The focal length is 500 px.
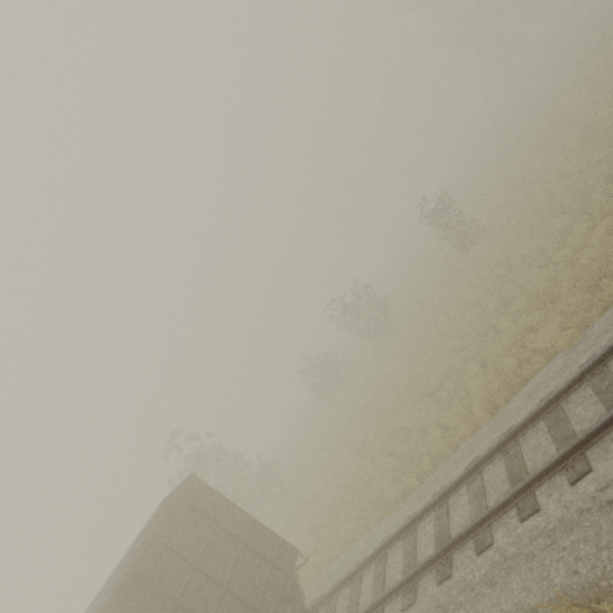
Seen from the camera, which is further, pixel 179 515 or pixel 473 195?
pixel 473 195

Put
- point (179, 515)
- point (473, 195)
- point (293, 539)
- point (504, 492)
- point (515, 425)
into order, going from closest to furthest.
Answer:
1. point (504, 492)
2. point (515, 425)
3. point (179, 515)
4. point (293, 539)
5. point (473, 195)

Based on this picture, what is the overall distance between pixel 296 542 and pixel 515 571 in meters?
13.4

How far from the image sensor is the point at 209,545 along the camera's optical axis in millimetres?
12064

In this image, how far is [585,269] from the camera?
43.5 feet

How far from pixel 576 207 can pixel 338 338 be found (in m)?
34.7

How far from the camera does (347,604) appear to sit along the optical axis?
39.0ft

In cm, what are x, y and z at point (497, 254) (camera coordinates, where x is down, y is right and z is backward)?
(-190, 706, -2018)

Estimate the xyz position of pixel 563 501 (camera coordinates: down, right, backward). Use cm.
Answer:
(304, 389, -815)

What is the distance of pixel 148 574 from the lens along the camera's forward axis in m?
10.5

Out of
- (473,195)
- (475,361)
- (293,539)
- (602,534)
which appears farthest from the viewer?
(473,195)

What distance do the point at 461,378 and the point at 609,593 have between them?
355 inches

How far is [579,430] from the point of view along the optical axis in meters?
8.96

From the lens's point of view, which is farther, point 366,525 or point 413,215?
point 413,215

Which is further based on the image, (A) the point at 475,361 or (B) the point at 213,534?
(A) the point at 475,361

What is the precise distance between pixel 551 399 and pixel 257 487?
18904 millimetres

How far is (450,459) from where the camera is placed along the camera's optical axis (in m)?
12.8

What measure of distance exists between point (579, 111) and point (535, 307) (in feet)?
45.0

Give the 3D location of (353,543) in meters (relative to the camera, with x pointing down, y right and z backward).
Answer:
(7.34, 1.37, -15.33)

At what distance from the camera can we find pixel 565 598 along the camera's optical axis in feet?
23.0

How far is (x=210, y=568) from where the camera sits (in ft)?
38.0
